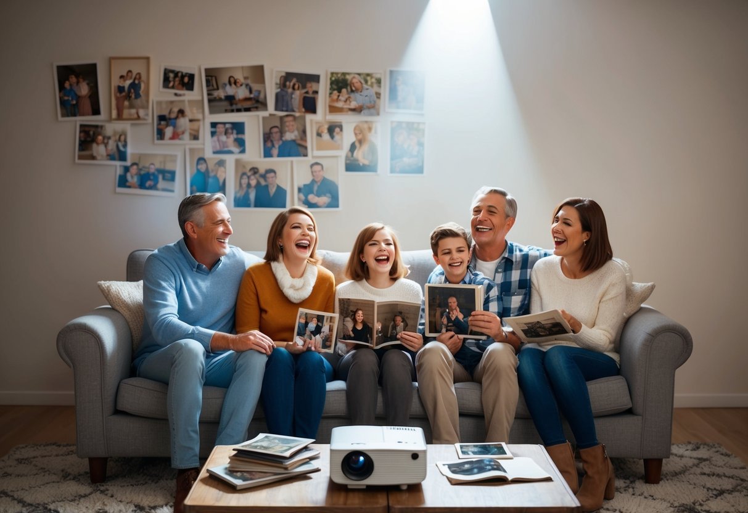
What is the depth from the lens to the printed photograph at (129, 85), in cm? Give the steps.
Opposite edges: (129, 56), (129, 120)
Real span across the line of sight ≈ 34.1 cm
Span in pixels = 120 - 56 = 64 px
Focal length ≈ 690 px
Distance from the camera = focal length × real span / span in pixels = 690 × 34.1 / 64 = 367.6 cm
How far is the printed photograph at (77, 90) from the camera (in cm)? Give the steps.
Opposite edges: (76, 63), (76, 118)
Real span across the line of sight ≈ 29.3 cm
Span in pixels = 118 - 63 = 55 px
Distance from the camera = focal length × real span / span in pixels = 690 × 29.3 / 55 = 367.6 cm
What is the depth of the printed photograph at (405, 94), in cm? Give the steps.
Opposite edges: (405, 69), (405, 113)
Real span across the line of sight ≈ 23.2 cm
Span in pixels = 113 - 69 = 44 px
Distance from the camera = focal length × real span / span in pixels = 690 × 23.2 / 44 = 363.8 cm
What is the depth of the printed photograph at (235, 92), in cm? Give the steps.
Opposite edges: (204, 90), (266, 90)
Real span across the line of sight ≈ 32.7 cm
Span in pixels = 266 - 204 = 62 px
Distance from the camera = focal length × real span / span in pixels = 690 × 32.7 / 62 = 363.9 cm
